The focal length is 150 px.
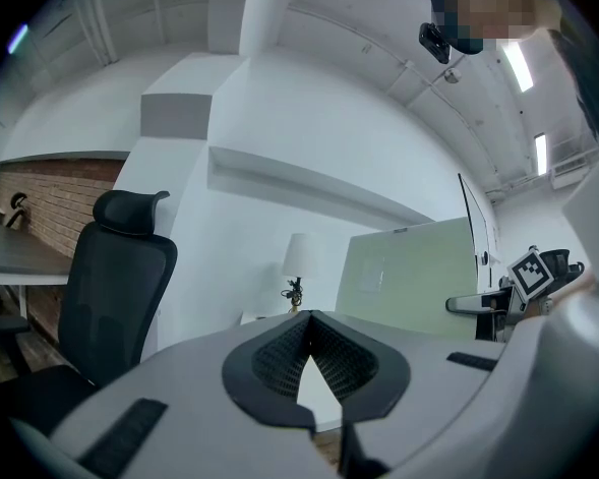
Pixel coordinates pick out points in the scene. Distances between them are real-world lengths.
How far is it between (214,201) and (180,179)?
0.712 ft

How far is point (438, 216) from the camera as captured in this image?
0.995 meters

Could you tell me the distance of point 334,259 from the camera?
33.33 inches

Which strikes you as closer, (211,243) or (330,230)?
(211,243)

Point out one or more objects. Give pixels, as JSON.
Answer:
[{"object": "folder", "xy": [411, 277]}]

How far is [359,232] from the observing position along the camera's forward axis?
0.928 meters

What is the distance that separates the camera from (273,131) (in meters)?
0.682

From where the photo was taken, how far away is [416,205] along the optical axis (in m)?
0.906

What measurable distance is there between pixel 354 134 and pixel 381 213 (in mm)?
578

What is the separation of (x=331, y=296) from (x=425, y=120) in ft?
8.308

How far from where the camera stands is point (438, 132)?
1.442m

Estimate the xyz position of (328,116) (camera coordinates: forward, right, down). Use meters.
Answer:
(0.815, 0.182, -0.799)

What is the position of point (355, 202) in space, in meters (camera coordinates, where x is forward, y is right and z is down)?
(0.957, 0.369, -0.242)

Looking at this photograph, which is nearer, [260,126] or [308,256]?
[308,256]

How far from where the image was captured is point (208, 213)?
2.320ft

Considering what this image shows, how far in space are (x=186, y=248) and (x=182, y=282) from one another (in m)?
0.156

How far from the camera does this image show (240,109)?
0.655m

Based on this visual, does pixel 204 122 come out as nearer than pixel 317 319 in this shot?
No
